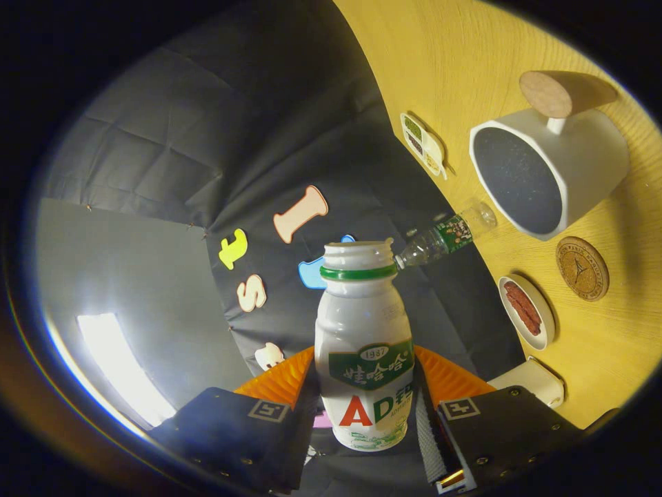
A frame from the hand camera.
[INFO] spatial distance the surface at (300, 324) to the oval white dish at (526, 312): 82.3 cm
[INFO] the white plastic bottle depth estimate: 9.1 cm
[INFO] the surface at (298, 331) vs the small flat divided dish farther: the surface at (298, 331)
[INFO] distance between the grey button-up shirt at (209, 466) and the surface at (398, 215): no grey button-up shirt in view
